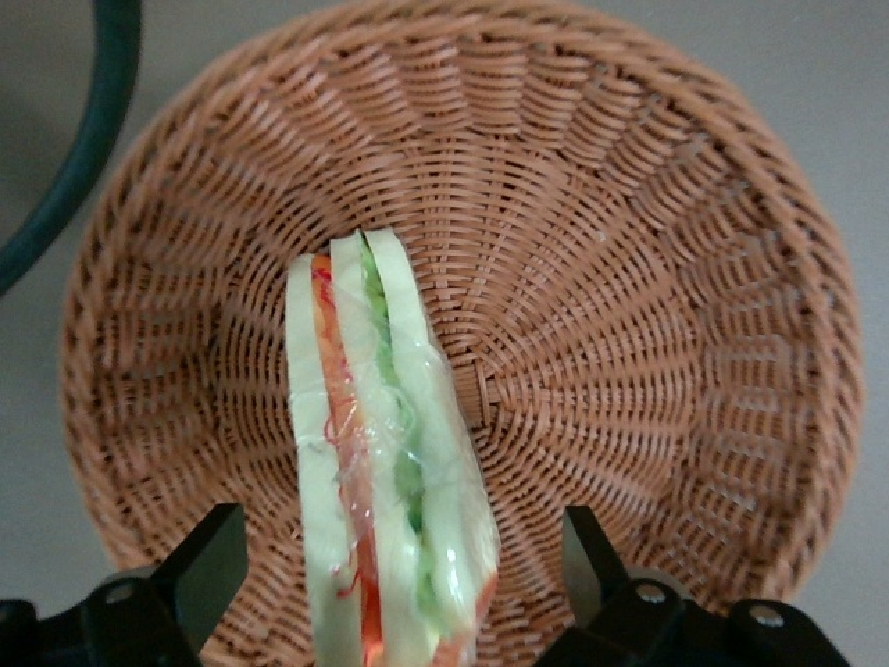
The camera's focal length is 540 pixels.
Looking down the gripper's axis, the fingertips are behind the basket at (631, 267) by 2.8 in.
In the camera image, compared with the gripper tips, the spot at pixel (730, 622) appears lower.
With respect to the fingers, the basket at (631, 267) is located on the right.
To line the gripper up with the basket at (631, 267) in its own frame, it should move 3.5 in right and 2.8 in up.
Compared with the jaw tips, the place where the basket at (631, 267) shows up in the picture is higher.
